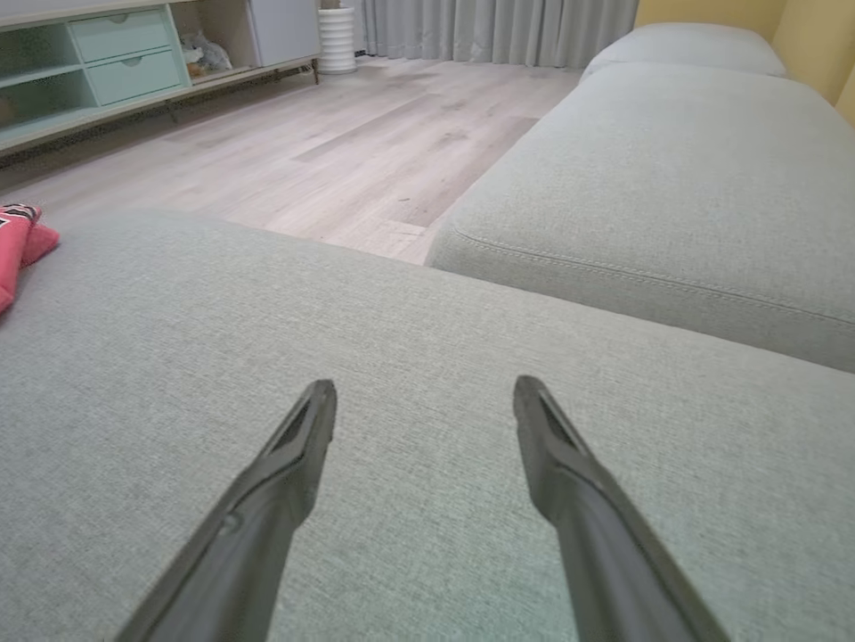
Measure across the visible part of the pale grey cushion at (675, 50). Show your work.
Real size ≈ 55.7 cm
Opposite edges: (600, 52), (771, 48)
Size in the image = √((771 - 600)² + (52 - 48)²) = 171 px
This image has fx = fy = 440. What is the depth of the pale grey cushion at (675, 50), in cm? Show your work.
Depth = focal length · real size / size in the image = 440 · 55.7 / 171 = 143.3 cm
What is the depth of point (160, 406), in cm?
22.9
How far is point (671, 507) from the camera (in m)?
0.178
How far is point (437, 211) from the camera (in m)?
1.284
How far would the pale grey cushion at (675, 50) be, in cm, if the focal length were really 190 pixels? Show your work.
Depth = focal length · real size / size in the image = 190 · 55.7 / 171 = 61.9 cm
